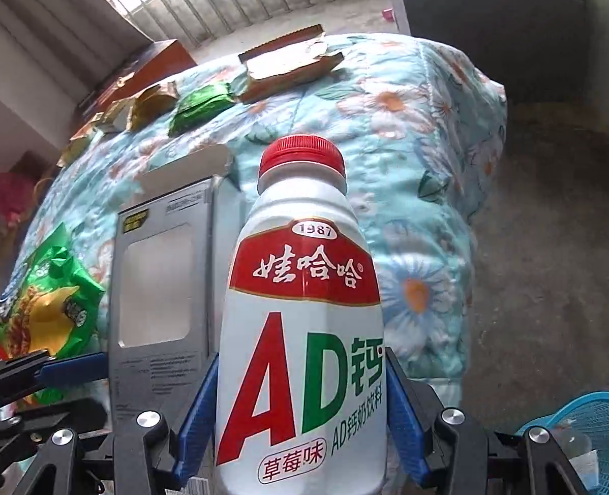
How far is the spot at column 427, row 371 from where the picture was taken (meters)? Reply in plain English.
The depth of the spot at column 427, row 371 is 0.130 m.
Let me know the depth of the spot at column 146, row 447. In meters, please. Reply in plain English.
The depth of the spot at column 146, row 447 is 0.061 m.
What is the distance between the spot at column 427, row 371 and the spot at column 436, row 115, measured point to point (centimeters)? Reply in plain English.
Measured point to point, the spot at column 427, row 371 and the spot at column 436, row 115 are 17.3 cm apart.
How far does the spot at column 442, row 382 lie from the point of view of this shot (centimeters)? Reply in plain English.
The estimated depth of the spot at column 442, row 382 from the camera is 13.1 cm.
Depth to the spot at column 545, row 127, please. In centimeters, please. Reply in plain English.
The distance from the camera to the spot at column 545, row 127 is 68.8 cm.
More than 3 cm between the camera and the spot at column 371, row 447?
Yes
